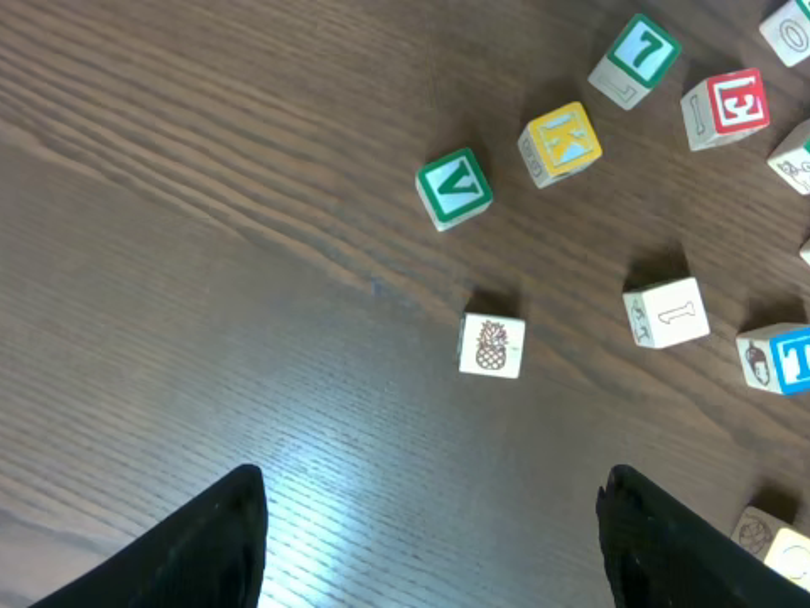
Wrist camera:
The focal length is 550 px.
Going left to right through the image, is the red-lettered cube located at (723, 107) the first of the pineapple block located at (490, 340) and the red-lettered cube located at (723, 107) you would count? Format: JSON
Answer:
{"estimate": "no"}
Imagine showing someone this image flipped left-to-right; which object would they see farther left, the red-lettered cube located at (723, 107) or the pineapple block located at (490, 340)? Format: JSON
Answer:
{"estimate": "the red-lettered cube"}
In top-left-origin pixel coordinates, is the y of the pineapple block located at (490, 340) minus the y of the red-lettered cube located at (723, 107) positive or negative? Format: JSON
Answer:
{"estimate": "positive"}
